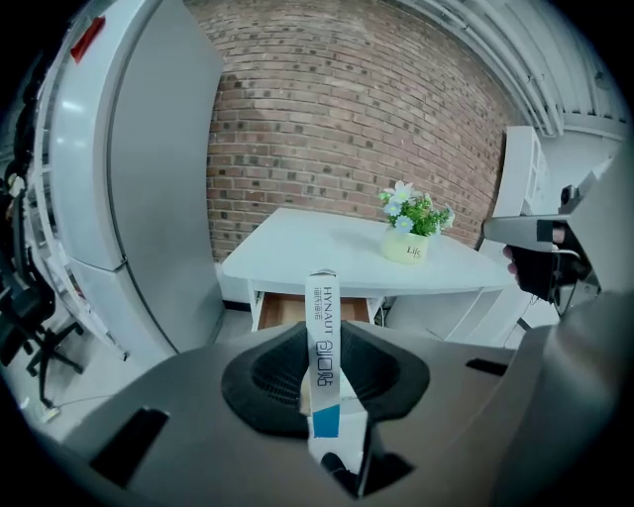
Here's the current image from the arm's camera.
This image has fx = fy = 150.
sensor-to-surface at (x=396, y=133) distance	62.7 cm.
the surface at (x=396, y=133) / the surface at (x=347, y=251) distance	77.8 cm.
the surface at (x=365, y=117) to the surface at (x=348, y=127) dist	11.1 cm.
closer to viewer the surface at (x=348, y=127) vs the surface at (x=335, y=296)	The surface at (x=335, y=296).
viewer distance to the surface at (x=365, y=117)	58.5 cm.
d(the surface at (x=335, y=296), the surface at (x=368, y=138))	85.2 cm.
the surface at (x=368, y=138) to the surface at (x=347, y=251) depth separation	27.2 cm.
the surface at (x=235, y=149) depth from viewpoint	58.9 cm.
